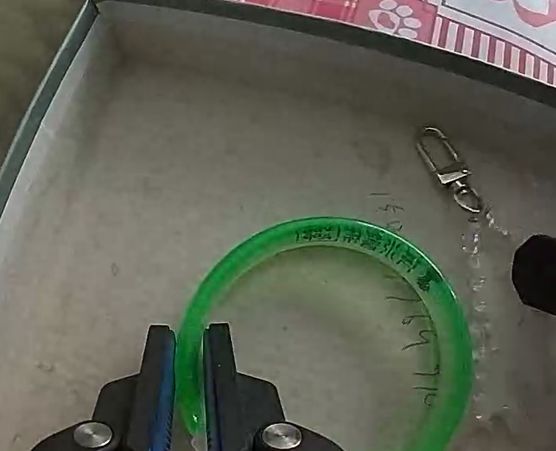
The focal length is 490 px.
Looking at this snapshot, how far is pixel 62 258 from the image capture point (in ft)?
0.435

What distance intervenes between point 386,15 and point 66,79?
114 mm

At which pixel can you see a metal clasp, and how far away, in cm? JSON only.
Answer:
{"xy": [446, 160], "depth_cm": 14.4}

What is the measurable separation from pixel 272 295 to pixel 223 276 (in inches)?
0.62

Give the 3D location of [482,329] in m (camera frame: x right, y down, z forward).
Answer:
(0.060, 0.030, 0.132)

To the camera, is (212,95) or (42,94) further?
(212,95)

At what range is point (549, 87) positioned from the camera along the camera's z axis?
0.395 ft

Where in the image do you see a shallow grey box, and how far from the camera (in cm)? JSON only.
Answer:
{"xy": [107, 148], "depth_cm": 14.3}

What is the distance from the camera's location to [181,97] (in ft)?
0.484

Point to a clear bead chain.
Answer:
(478, 283)

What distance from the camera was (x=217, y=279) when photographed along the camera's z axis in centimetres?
12.3

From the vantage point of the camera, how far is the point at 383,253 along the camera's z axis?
0.433 ft

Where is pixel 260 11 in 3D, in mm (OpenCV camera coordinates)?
(-3, -58, 124)

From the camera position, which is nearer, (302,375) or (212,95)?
(302,375)

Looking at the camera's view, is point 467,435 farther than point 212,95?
No

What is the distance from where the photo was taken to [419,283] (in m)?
0.131

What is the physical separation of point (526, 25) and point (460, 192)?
8.7cm

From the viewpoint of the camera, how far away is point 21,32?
28.0 cm

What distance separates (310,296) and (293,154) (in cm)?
4.2

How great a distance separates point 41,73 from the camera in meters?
0.294

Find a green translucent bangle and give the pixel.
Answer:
(418, 283)
